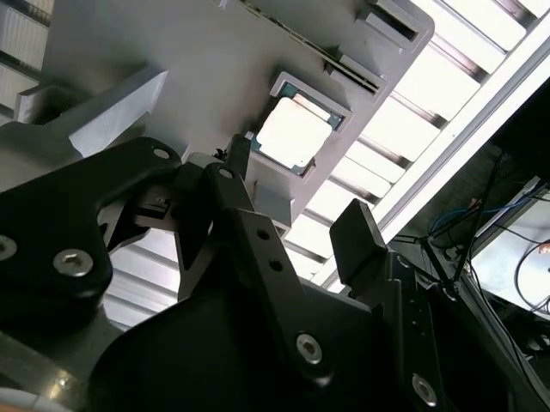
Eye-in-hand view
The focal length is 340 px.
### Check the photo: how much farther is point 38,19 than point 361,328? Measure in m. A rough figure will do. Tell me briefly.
Looks like 0.14 m.

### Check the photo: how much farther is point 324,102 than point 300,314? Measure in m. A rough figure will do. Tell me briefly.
Looks like 0.16 m.

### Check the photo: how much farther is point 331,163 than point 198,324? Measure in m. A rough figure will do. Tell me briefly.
Looks like 0.20 m.

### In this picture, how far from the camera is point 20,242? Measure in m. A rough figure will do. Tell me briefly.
About 0.06 m.

